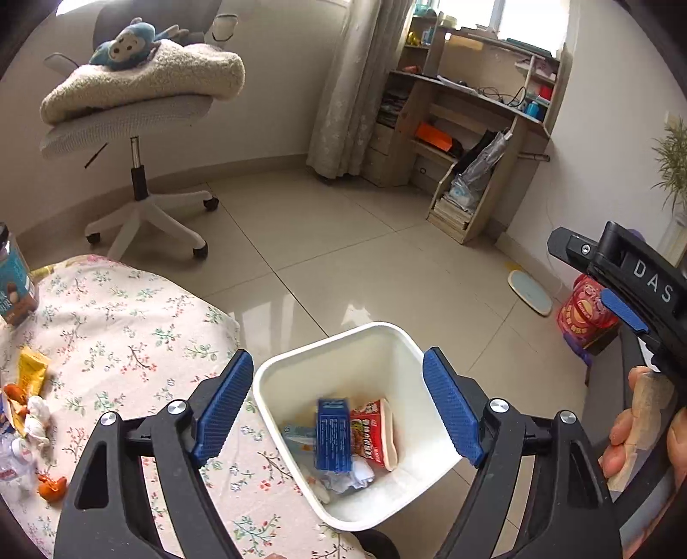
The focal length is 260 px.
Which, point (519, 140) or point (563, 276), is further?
point (563, 276)

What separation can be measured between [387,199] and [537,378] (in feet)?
3.69

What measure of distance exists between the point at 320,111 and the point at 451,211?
0.83 meters

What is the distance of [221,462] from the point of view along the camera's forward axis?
0.20 meters

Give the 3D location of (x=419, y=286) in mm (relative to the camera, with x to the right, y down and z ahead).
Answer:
(280, 5, 888)

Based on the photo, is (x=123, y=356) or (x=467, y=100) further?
(x=467, y=100)

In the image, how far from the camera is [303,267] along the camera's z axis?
0.84 m

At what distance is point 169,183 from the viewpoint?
3.344 ft

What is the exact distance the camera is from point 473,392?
0.08 metres

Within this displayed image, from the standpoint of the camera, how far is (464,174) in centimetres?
102.6

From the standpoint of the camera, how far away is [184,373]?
0.26 meters

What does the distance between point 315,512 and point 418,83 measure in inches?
64.41

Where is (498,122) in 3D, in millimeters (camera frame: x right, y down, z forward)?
(850, -859, 1020)

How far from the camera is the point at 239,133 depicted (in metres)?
1.10

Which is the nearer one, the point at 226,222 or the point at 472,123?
the point at 226,222

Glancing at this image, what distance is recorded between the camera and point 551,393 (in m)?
0.63

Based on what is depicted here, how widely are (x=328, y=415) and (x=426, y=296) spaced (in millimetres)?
576

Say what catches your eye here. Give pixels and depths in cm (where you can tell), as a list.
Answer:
- white bin (275, 369): 29.8 cm
- blue box (332, 434): 38.1 cm
- office chair (142, 201): 66.2 cm
- snack jar (13, 280)
- yellow wrapper (30, 369)
- orange peel (51, 488)
